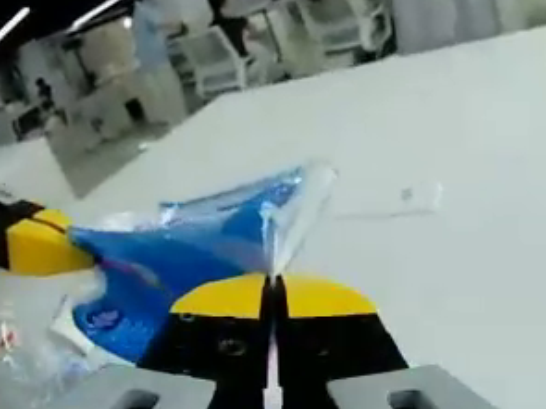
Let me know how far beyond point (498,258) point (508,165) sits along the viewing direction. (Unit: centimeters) I'd say 9.1 centimetres.
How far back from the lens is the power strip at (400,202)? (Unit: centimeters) Maybe 44.4 centimetres.
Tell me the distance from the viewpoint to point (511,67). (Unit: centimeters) It's roughly 60.0 centimetres from the lens.
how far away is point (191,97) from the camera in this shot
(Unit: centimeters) 367.2 centimetres or so.
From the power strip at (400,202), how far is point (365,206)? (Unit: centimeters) Around 4.4 centimetres, point to point.
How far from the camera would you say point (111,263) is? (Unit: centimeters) Somewhere near 17.9 centimetres.
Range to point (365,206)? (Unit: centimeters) That's 46.7 centimetres.
